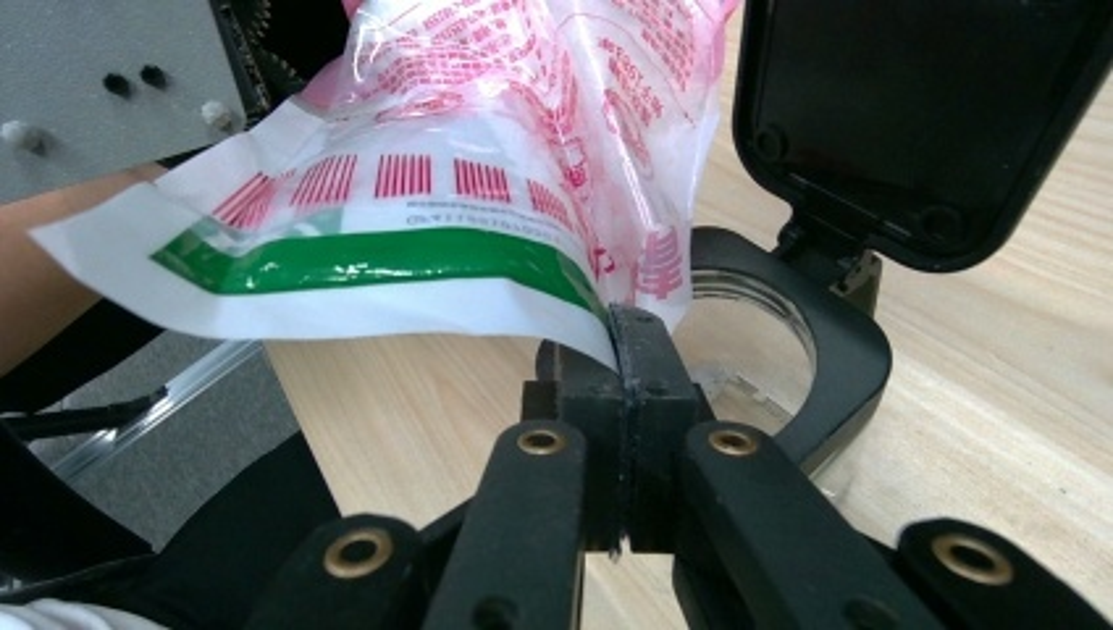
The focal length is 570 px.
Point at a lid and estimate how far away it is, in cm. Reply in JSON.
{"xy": [914, 98], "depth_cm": 11.6}
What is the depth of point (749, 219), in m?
0.27
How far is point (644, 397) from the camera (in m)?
0.08
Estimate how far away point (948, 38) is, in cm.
10.6
